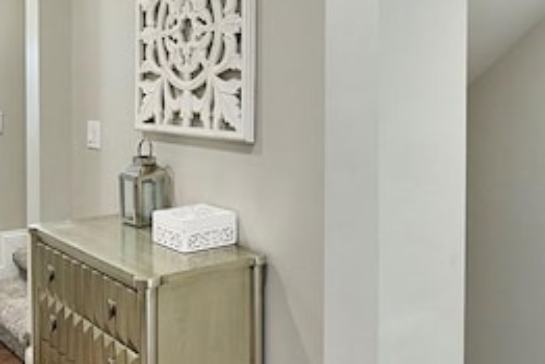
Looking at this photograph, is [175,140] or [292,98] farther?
[175,140]

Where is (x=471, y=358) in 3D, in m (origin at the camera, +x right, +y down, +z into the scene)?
(0.74, 0.66, 2.72)

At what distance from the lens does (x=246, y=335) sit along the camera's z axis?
2.25m

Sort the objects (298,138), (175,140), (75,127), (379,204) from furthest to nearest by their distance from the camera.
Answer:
(75,127) → (175,140) → (298,138) → (379,204)

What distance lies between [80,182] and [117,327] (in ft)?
4.63

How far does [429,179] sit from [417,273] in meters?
0.21

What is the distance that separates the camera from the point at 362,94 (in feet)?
5.07

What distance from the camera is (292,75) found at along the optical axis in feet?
7.02

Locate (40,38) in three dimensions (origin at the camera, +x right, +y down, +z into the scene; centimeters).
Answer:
(-104, -64, 334)

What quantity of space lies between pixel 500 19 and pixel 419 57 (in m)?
0.79

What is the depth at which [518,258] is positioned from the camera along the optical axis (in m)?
2.56

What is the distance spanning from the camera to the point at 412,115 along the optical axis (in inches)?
62.3

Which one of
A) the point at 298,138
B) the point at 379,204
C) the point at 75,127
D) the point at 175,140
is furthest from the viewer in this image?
the point at 75,127

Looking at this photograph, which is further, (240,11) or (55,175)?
(55,175)

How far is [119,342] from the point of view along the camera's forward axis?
212 cm

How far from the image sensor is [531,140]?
2474 millimetres

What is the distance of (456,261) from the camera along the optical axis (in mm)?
1710

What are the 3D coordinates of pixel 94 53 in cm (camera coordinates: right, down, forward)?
(-77, -56, 323)

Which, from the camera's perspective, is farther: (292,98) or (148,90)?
(148,90)

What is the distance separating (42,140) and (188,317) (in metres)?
1.61

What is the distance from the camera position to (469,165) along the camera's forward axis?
2.64 meters

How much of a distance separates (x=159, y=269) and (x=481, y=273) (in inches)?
48.3

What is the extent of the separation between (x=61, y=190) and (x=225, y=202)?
4.29 feet
